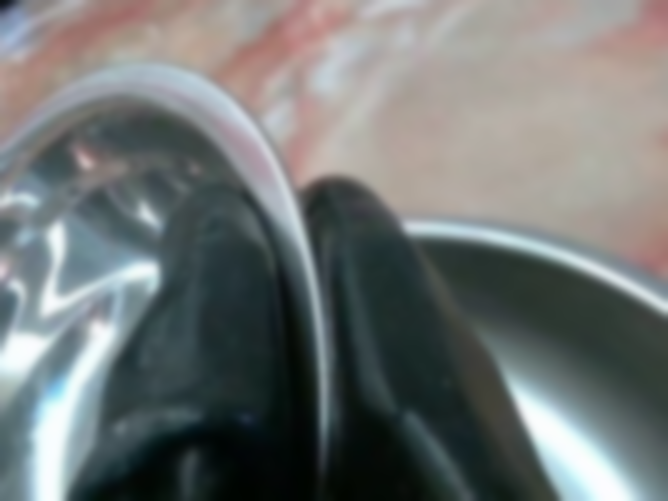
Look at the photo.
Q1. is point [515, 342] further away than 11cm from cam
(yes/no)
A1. Yes

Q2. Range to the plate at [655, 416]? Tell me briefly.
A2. Roughly 14.2cm from the viewpoint.

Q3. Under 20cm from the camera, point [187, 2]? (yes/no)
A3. No

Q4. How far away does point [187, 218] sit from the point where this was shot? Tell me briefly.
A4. 8.0cm.

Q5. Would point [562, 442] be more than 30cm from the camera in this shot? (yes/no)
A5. No

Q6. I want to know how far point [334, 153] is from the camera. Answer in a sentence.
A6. It's roughly 28.2cm from the lens.

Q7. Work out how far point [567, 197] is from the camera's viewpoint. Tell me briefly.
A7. 22.5cm from the camera.

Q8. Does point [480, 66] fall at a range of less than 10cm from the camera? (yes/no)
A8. No

